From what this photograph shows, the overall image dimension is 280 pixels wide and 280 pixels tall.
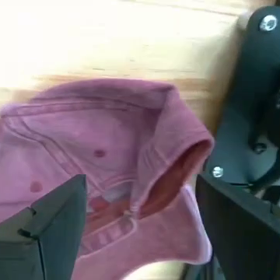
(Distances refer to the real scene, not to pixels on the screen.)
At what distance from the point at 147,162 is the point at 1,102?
112mm

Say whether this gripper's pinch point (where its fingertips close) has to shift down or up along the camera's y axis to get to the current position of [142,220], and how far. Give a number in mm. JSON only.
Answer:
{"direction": "down", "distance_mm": 47}

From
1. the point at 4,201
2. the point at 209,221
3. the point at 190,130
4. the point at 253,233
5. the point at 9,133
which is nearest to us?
the point at 253,233

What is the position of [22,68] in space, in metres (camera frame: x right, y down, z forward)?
(-0.080, -0.048, 0.165)

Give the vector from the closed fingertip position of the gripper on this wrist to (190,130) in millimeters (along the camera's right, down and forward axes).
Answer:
(24, -23, 28)

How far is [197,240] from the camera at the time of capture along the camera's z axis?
0.625 feet

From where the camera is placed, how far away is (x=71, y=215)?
78 millimetres

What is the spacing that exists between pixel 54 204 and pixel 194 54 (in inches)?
5.66

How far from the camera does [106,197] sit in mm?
216

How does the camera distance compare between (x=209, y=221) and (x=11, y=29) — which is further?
(x=11, y=29)

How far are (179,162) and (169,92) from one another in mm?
43

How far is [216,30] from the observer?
17.0 centimetres

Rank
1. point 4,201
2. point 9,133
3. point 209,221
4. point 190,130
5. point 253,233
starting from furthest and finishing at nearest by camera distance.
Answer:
1. point 4,201
2. point 9,133
3. point 190,130
4. point 209,221
5. point 253,233

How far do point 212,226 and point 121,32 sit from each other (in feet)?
0.422

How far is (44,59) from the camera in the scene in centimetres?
16.4

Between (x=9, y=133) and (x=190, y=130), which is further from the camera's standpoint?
(x=9, y=133)

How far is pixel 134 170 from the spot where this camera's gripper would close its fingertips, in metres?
0.095

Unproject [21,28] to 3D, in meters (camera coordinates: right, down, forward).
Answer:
(-0.075, -0.071, 0.153)

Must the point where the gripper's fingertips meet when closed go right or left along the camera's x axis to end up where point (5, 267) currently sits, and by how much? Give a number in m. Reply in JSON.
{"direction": "left", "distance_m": 0.026}

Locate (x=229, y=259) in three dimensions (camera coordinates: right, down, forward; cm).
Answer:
(2.9, 3.8, 8.2)

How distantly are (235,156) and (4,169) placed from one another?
174 mm

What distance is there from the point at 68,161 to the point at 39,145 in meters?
0.026

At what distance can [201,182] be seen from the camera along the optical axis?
103 mm

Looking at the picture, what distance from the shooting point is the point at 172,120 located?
0.144 metres

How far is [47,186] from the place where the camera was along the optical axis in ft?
0.633

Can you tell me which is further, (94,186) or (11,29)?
(94,186)

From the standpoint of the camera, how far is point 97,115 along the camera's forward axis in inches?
6.83
